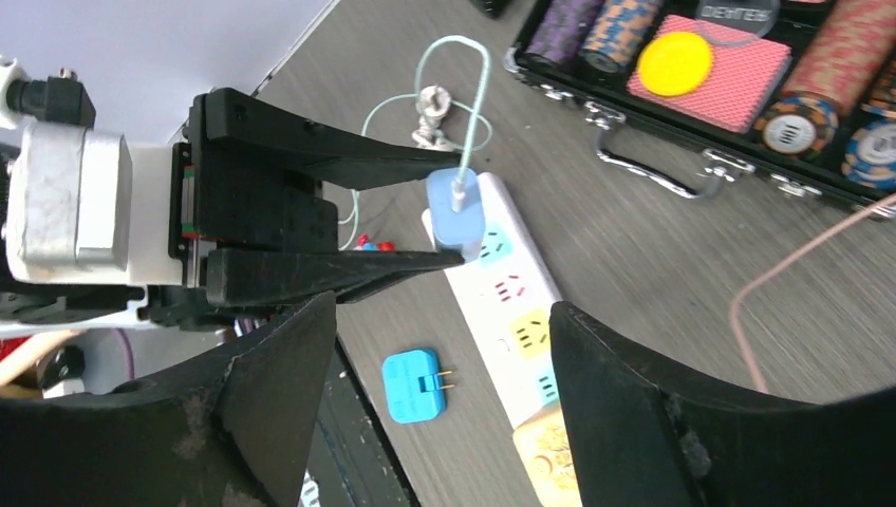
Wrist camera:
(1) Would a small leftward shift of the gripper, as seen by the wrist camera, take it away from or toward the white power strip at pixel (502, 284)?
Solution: away from
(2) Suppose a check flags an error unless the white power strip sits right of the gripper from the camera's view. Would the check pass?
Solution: yes
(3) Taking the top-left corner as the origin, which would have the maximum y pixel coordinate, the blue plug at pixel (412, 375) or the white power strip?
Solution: the blue plug
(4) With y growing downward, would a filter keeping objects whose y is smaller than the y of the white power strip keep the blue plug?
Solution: no
